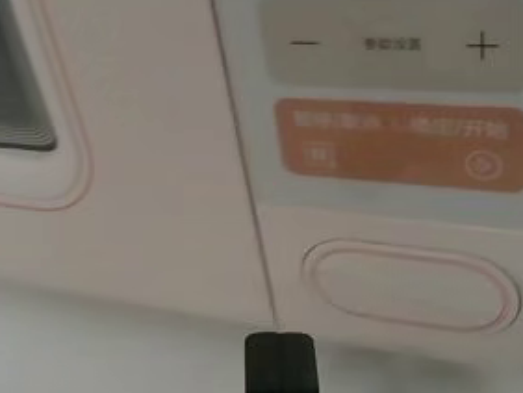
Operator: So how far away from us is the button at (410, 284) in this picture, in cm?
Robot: ~19.3 centimeters
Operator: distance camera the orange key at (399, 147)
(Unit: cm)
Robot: ~17.2 centimeters
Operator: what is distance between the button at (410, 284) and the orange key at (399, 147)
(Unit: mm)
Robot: ~44 millimeters
